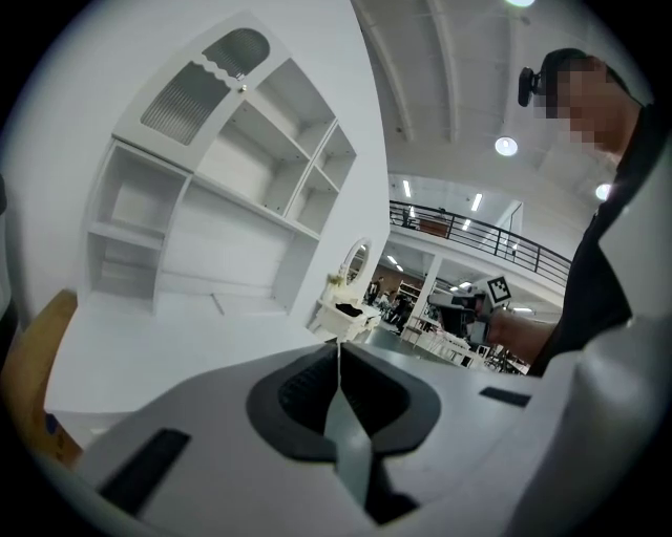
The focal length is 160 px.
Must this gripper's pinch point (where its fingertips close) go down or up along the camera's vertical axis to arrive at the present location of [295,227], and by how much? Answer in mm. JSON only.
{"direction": "up", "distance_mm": 257}

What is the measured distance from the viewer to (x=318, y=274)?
1450 mm

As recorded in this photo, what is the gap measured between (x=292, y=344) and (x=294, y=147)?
34.99 inches

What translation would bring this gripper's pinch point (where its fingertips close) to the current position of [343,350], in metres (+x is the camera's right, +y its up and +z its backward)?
(-0.003, -0.002, 0.011)

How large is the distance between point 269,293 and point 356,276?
1379mm

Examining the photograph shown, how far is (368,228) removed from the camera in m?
1.923

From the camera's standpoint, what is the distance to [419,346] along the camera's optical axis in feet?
11.380

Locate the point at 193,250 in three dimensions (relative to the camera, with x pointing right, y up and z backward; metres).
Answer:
(-0.667, 0.087, -0.596)

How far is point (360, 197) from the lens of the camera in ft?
5.097

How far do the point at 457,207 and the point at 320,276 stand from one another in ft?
17.936

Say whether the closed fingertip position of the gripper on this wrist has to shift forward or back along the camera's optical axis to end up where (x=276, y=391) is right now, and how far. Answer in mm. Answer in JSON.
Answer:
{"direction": "back", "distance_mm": 57}

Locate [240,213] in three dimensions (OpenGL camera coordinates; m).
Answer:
(-0.492, 0.286, -0.727)

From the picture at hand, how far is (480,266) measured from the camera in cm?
314.7

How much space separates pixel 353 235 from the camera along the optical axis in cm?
170.6

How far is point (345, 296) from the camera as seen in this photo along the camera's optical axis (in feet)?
5.878

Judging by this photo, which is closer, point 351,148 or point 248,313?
point 248,313

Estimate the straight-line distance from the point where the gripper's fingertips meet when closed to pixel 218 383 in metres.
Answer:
0.084

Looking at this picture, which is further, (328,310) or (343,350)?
(328,310)

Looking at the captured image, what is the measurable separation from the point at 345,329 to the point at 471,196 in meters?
5.750

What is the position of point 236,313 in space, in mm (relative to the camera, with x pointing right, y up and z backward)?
(-479, -216, -680)

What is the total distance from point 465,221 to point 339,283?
4.523 metres

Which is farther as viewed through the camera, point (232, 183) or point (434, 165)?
point (434, 165)

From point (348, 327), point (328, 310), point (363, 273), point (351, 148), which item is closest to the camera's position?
point (351, 148)

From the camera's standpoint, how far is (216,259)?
70.3 centimetres

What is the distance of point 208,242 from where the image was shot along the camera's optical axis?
64.5 cm

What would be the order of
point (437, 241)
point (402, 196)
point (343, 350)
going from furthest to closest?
point (402, 196)
point (437, 241)
point (343, 350)

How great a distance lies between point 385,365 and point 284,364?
2.17 inches
